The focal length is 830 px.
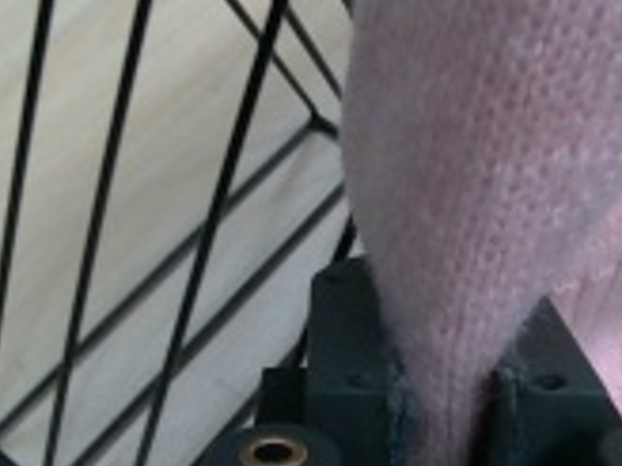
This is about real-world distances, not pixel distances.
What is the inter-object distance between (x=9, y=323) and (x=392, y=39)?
0.887ft

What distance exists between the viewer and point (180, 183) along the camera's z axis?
34.9 cm

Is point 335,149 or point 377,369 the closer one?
point 377,369

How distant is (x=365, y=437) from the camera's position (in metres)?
0.080

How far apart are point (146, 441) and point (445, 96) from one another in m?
0.182

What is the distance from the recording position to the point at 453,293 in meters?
0.080

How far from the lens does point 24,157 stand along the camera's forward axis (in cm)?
21.7

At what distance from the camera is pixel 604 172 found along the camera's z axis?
0.231 ft

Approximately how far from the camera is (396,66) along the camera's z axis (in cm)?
7.6

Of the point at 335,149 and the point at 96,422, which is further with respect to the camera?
the point at 335,149

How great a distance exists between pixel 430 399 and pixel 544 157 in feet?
0.100

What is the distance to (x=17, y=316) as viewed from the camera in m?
0.314

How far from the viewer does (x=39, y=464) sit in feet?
0.928

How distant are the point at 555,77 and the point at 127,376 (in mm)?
259

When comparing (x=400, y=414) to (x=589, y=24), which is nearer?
(x=589, y=24)

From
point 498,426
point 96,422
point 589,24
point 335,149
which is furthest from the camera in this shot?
point 335,149

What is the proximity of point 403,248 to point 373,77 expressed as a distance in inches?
0.67

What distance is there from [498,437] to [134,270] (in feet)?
0.847

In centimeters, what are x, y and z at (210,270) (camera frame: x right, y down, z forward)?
(-3.9, 1.5, 32.6)

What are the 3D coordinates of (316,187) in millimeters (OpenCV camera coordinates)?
(3, -19, 348)

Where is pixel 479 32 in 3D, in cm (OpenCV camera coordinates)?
(1.4, -1.6, 6.6)

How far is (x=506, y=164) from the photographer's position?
0.071m

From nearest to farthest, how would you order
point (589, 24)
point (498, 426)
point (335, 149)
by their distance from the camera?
1. point (589, 24)
2. point (498, 426)
3. point (335, 149)
